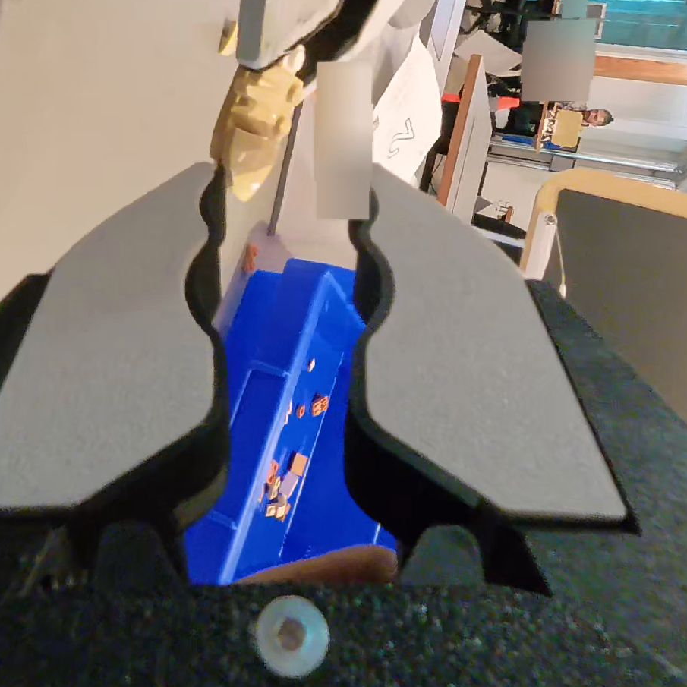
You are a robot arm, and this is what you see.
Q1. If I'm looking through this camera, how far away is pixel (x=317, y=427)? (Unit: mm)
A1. 598 millimeters

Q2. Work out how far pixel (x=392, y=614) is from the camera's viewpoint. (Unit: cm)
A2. 5.8 centimeters

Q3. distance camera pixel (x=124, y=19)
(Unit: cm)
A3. 19.8 centimeters

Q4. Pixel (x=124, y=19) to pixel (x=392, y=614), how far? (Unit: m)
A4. 0.216 meters

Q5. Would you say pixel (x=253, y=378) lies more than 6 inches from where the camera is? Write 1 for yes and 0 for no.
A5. 1

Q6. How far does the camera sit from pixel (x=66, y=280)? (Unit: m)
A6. 0.089 meters

